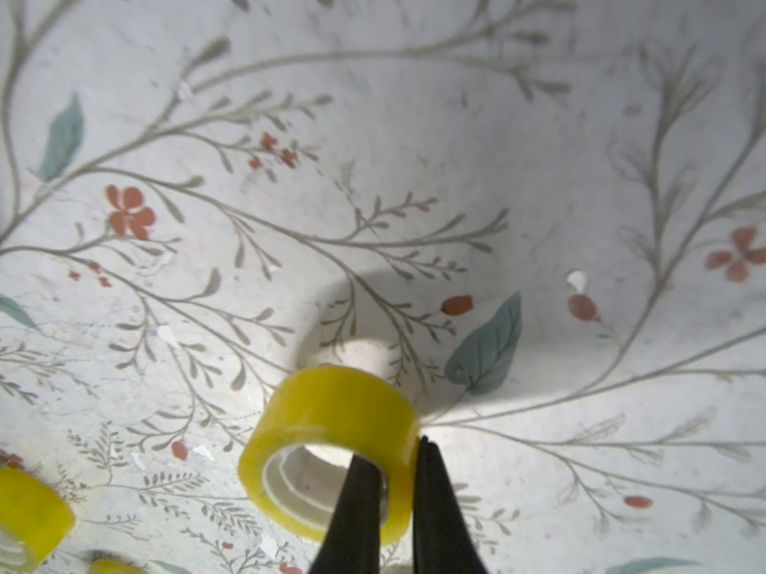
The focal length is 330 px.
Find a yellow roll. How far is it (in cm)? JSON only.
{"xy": [331, 405], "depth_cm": 8.5}
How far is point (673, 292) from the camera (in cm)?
8.0
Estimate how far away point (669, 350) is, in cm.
8.6
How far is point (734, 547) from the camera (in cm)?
11.0
